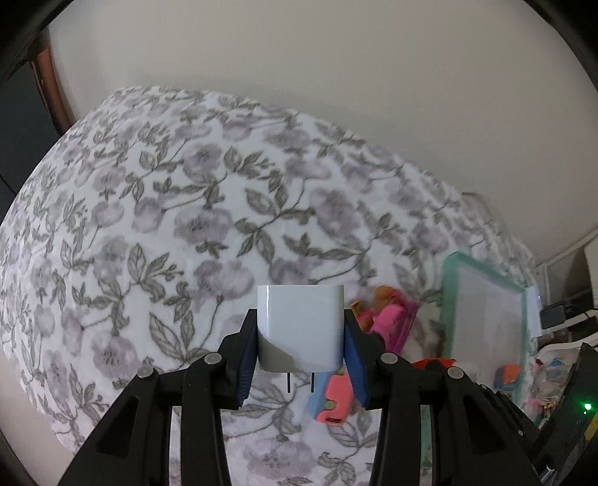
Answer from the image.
Query: depth from camera for the white charger at 299,329
Result: approximately 98 millimeters
Query: Set the gripper width for the white charger at 299,329: how wide is it?
Result: approximately 38 millimeters
